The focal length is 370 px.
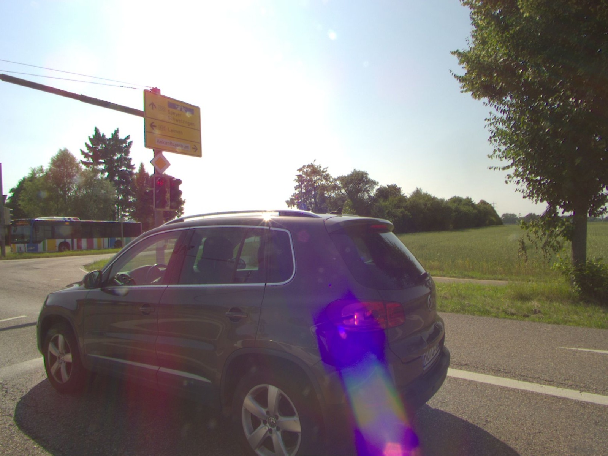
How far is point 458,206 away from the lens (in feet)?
257

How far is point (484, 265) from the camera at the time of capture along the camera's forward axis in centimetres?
1467

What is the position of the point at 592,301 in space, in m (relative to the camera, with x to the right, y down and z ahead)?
(5.99, 1.48, 7.64)

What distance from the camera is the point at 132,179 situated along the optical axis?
62.5 metres

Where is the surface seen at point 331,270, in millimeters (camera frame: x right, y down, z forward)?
(172, 251, 2299)

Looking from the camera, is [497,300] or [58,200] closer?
[497,300]

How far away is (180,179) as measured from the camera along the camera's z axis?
45.9 ft

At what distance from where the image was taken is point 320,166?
72273mm

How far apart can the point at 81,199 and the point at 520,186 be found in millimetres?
48355

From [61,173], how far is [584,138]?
4893 cm

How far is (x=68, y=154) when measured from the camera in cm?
4502

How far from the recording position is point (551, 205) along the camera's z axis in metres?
8.37

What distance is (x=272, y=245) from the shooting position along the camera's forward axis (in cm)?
255

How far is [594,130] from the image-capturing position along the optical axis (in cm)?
709

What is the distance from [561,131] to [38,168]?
5200 cm

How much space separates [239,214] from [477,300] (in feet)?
23.6

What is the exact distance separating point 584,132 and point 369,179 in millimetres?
42591

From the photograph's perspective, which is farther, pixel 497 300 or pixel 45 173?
pixel 45 173

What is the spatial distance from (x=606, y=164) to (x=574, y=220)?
53.0 inches

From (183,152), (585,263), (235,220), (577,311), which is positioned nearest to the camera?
(235,220)

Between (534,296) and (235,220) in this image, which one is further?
(534,296)

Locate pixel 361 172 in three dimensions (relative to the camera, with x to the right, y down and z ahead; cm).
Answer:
(782, -731, 5124)

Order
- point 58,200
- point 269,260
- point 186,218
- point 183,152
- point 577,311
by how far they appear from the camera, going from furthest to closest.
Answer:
point 58,200 → point 183,152 → point 577,311 → point 186,218 → point 269,260
